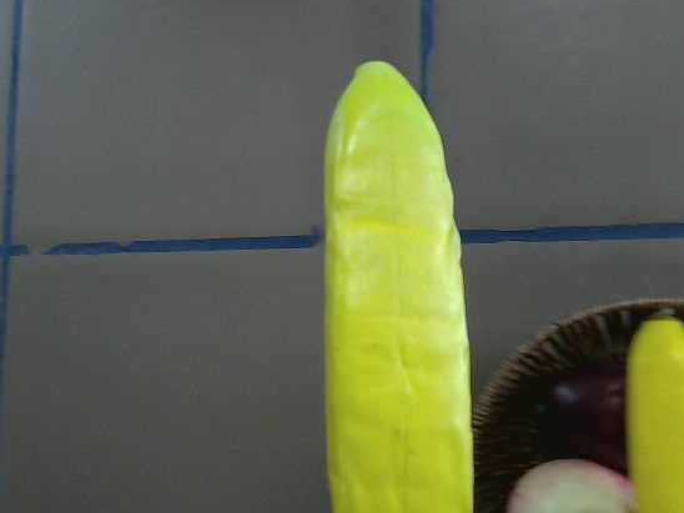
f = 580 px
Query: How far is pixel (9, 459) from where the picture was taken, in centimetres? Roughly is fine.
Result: 52 cm
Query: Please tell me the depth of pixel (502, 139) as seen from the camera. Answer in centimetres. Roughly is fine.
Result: 42 cm
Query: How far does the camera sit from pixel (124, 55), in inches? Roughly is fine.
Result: 21 in
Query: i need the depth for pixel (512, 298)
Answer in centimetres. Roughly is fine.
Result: 40 cm
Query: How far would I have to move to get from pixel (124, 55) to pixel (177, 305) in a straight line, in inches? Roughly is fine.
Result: 9 in
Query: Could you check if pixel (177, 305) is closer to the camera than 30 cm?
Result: no
